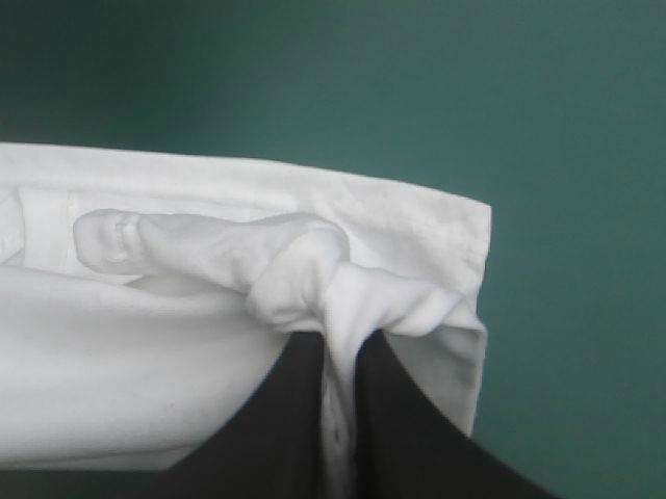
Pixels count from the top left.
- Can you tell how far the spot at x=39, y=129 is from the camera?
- 279 millimeters
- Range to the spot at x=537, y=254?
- 246 millimeters
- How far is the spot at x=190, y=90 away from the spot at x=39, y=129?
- 84 millimeters
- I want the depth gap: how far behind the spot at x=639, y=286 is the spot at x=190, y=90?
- 41 millimeters
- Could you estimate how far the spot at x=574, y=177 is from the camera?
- 255 millimeters
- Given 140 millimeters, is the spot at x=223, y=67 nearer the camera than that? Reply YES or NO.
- NO
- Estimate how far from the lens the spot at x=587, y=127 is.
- 261 millimeters
